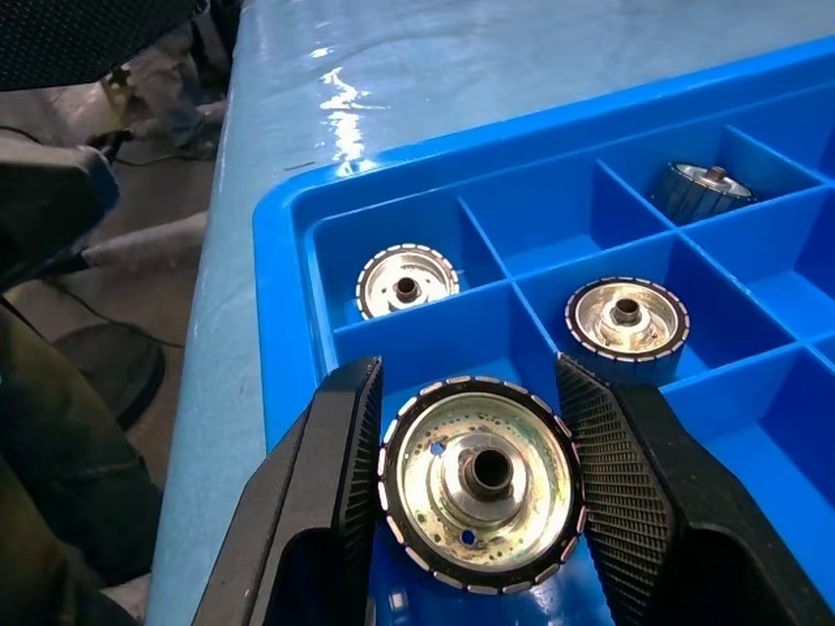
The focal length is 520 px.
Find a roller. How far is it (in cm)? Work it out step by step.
Location: (480, 483)
Edge pixels: (464, 376), (495, 594)
Size in the image = √((495 − 464)² + (594 − 376)²) = 220 px
True size ≈ 3.9 cm
Distance = focal length × true size / size in the image = 520 × 3.9 / 220 = 9.2 cm
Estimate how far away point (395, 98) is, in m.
0.351
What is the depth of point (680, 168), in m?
0.192
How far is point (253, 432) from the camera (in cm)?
17.5
